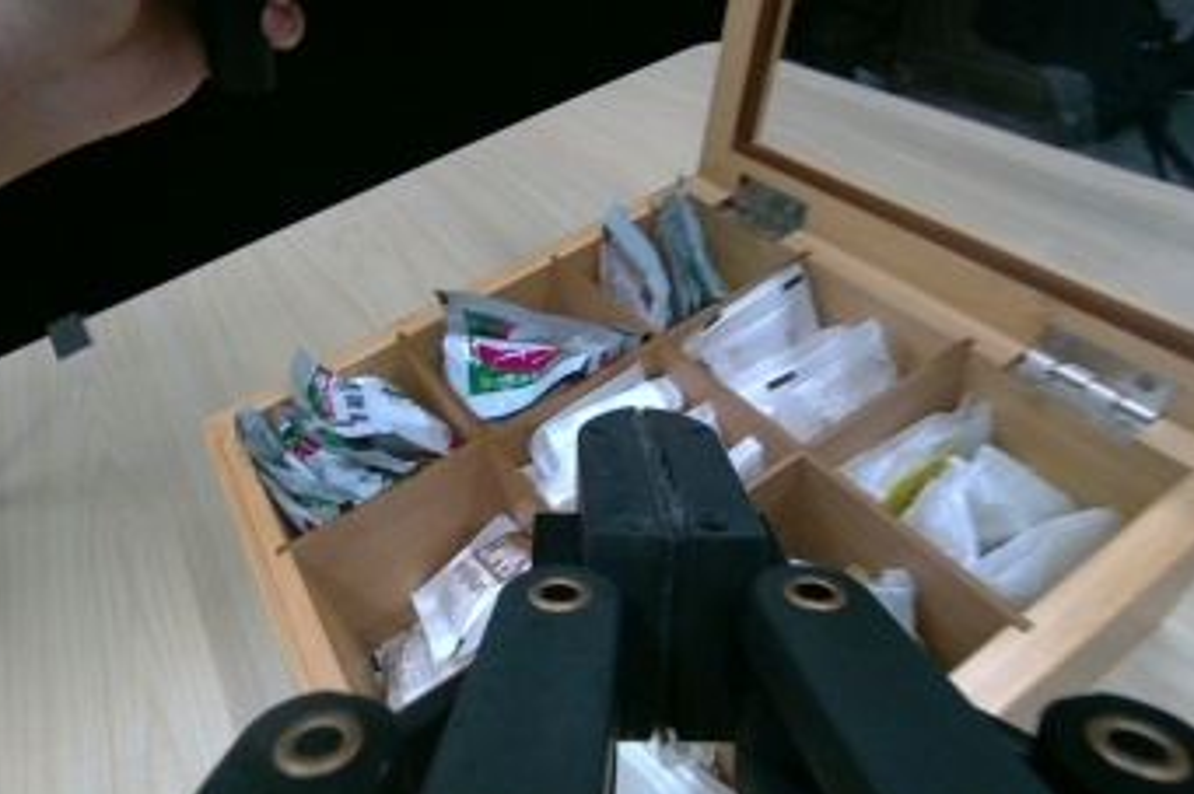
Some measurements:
Operator: With view-space z negative in front of the camera, would the lid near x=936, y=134 or the hinge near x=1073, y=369 have a z of smaller magnitude? Answer the lid or the hinge.
Robot: The hinge
Operator: If the hinge were pushed directly away from the centre of the photo, which way would it move in the image, right or left?
Robot: Right
Operator: With +z pointing forward from the camera, does the lid have the lesser z coordinate compared with the hinge?
Robot: No
